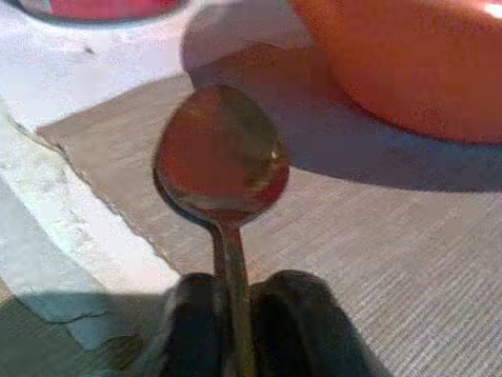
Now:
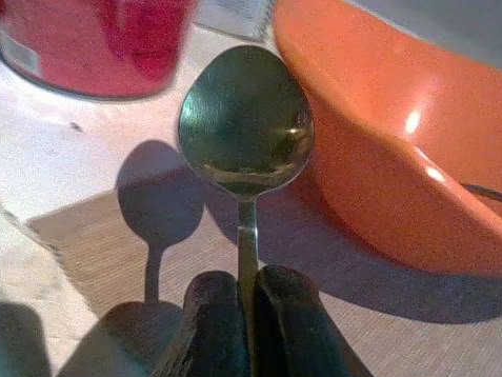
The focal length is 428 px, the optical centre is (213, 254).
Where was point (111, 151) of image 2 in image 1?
[123, 64]
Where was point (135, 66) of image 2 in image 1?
out of view
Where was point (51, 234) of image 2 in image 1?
[58, 137]
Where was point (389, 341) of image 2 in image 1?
[443, 200]
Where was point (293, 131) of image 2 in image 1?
moved
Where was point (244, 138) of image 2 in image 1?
moved
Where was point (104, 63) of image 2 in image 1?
out of view
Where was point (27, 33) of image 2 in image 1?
out of view
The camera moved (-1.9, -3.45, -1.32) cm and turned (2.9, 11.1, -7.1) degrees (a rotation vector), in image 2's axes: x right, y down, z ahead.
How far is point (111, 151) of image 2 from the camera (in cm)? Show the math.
Same point in image 1: (123, 64)
Lens distortion: small
Corrected for the turn = (123, 64) rotated by (-2.9, -11.1, 7.1) degrees = (59, 64)
Shift in y = 64 - 151 = -87 px
Pixels from centre = 64 - 254 = -190 px
Depth = (focal length × move down - pixels from centre × move ahead) / shift = (428 × (-3.45) - (-190) × (-1.32)) / (-87) = (-1476.6 - 250.8) / (-87) = -1727.4 / (-87) = 19.9 cm
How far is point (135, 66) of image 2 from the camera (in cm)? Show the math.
Same point in image 1: out of view, so can't triangulate
Estimated depth ≈ 22.4 cm
